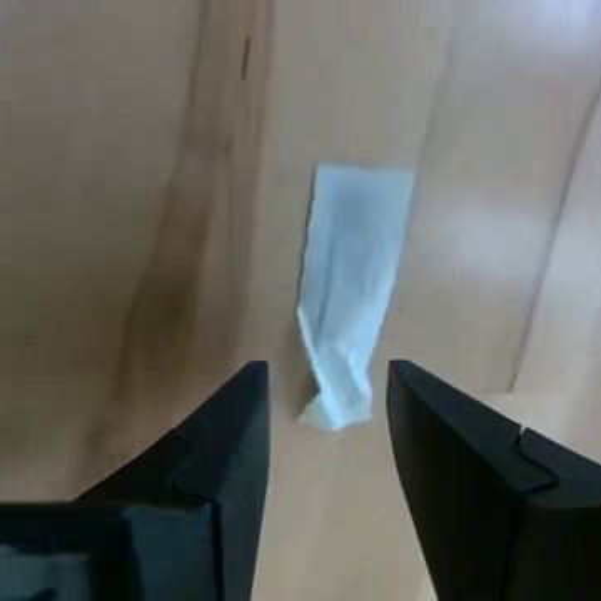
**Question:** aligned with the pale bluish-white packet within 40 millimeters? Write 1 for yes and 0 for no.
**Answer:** 1

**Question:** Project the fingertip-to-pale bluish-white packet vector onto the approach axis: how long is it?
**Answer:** 19 millimeters.

